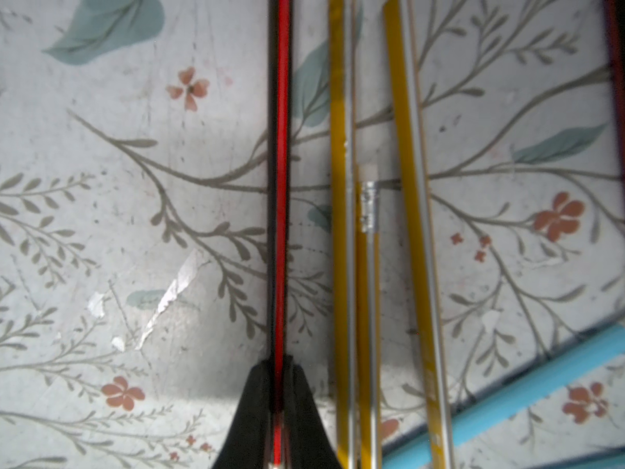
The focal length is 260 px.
So how far away from us is the red pencil at pixel (280,163) in this picture?
=> 79 mm
Can you tell how far the counter at pixel (37,283) is from the camera?
=> 76 mm
Could you tell me how far apart pixel (410,23) and the red pencil at pixel (280,163) really are?
=> 51 mm
